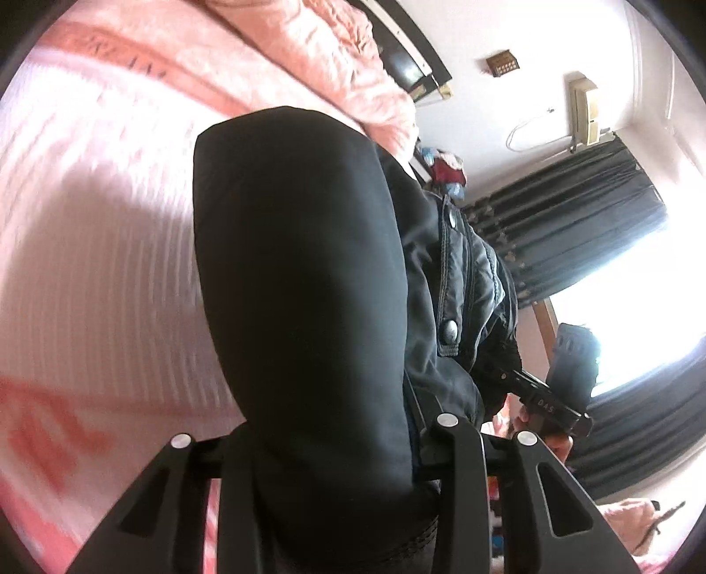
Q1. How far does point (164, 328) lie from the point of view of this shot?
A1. 0.163m

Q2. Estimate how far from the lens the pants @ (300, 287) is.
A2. 0.084m

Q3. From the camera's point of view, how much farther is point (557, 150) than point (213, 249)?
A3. 1.904m

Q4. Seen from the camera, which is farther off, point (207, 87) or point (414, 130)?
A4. Point (414, 130)

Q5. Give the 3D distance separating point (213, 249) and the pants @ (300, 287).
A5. 0.039m

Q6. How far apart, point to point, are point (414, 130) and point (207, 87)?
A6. 0.814m

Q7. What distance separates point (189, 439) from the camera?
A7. 0.076m

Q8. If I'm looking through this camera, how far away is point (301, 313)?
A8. 0.083m

